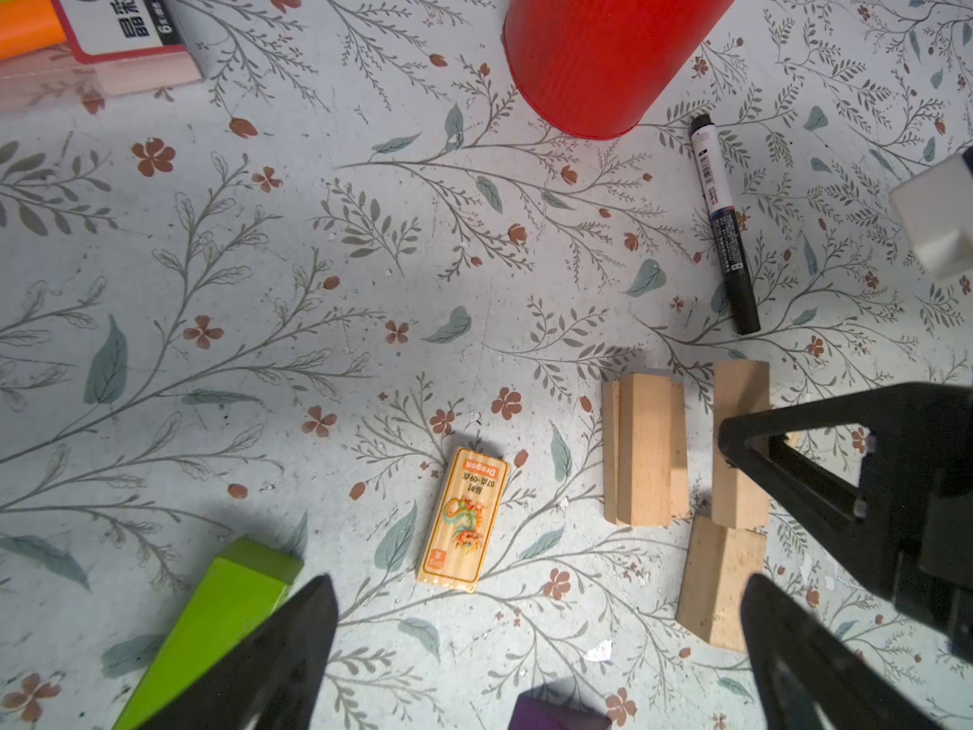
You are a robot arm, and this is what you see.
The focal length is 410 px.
- Printed on a clear overhead transparency and flipped over, which side of the dragon-printed block located at (462,522) would the lime-green block located at (219,607) show up on, right or left?
= right
- If the arm must approach the lime-green block located at (219,607) from the side without crossing over the dragon-printed block located at (462,522) in the image, should it come from the right or left?
= left
